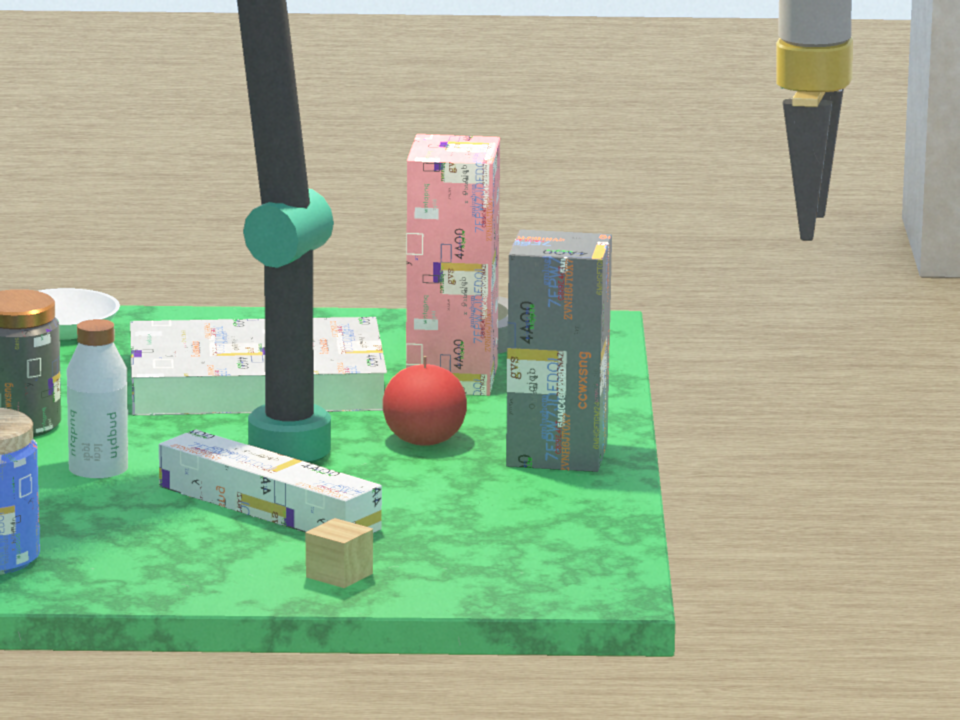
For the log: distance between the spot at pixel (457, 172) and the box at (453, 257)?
0.08 m

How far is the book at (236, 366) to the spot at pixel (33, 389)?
0.19 m

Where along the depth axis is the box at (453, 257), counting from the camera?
3.65 m

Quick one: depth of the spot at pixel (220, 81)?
7.60 m

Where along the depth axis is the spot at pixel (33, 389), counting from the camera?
3.56 m

